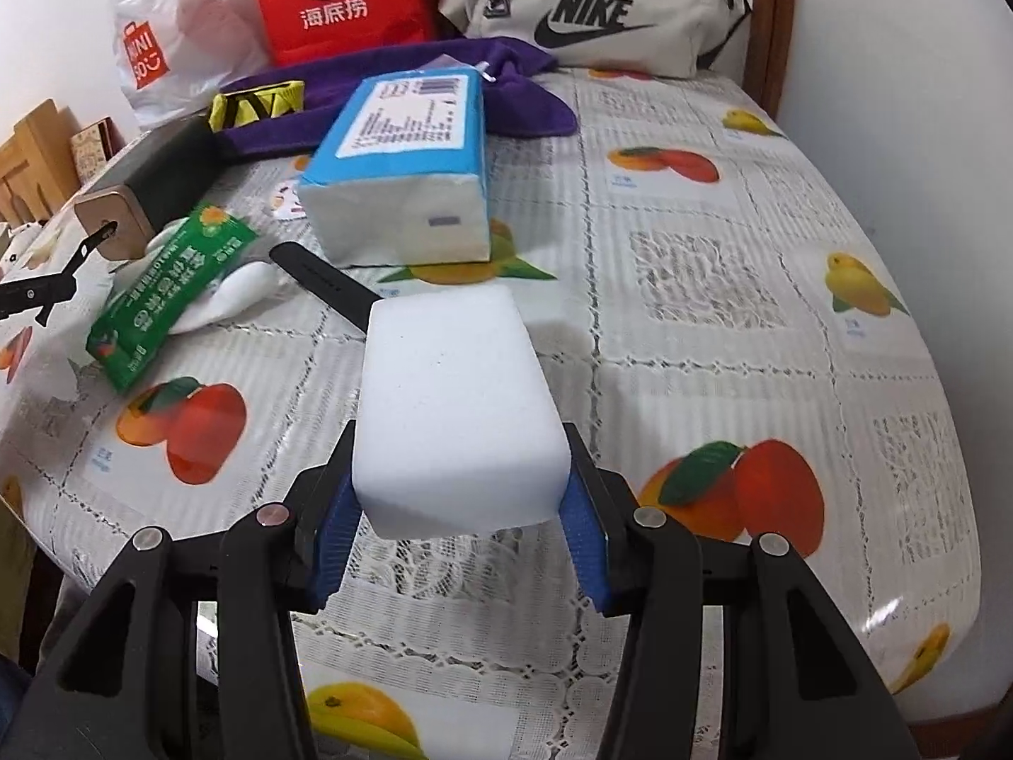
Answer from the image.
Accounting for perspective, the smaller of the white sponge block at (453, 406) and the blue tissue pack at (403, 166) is the white sponge block.
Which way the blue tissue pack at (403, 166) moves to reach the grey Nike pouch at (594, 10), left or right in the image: right.
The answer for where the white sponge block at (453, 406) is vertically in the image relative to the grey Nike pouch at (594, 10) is down.
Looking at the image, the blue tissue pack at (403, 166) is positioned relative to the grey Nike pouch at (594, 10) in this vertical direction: down.
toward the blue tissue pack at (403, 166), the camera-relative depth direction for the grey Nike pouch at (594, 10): closer
